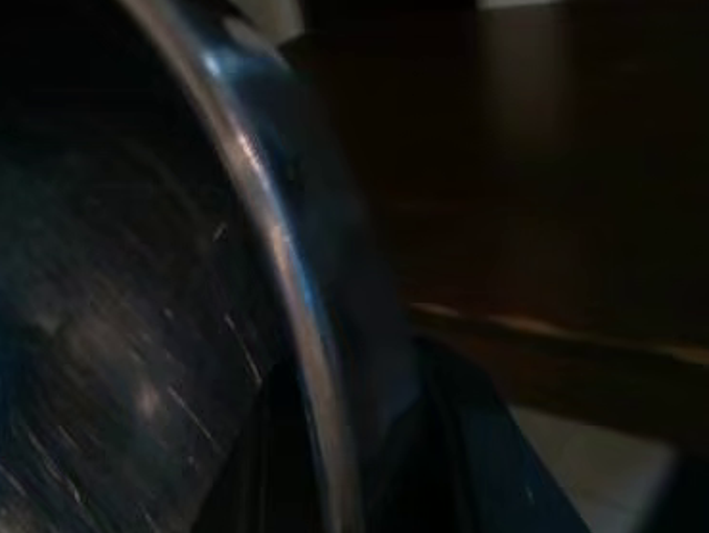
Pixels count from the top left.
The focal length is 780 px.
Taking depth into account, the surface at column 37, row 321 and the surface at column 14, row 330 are 7 millimetres apart.
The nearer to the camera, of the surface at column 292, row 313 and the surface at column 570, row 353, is the surface at column 292, row 313.
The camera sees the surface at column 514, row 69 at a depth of 875 millimetres.
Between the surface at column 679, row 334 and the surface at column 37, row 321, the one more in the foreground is the surface at column 37, row 321.
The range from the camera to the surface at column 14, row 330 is 136 millimetres.
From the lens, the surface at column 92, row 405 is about 128 millimetres away.
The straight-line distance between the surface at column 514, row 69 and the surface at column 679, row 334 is 550 millimetres.
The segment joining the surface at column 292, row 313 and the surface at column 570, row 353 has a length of 364 millimetres.
